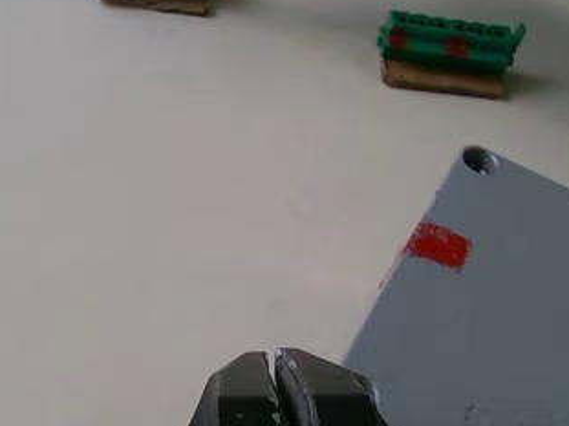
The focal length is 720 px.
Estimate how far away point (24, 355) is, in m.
0.181
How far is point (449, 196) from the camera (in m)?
0.145
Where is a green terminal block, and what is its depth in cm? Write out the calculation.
Position in the image: (430, 41)
Endpoints: (379, 36), (514, 50)
Size in pixels = √((514 - 379)² + (50 - 36)²) = 136 px
Physical size ≈ 4.7 cm
Depth = focal length × physical size / size in pixels = 720 × 4.7 / 136 = 24.9 cm
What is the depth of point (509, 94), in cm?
25.8
